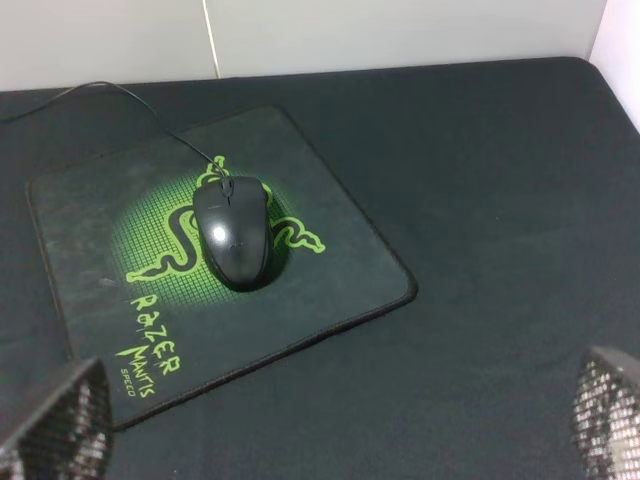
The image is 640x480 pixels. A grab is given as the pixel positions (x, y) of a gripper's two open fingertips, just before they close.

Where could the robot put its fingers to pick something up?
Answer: [[185, 240], [284, 227]]

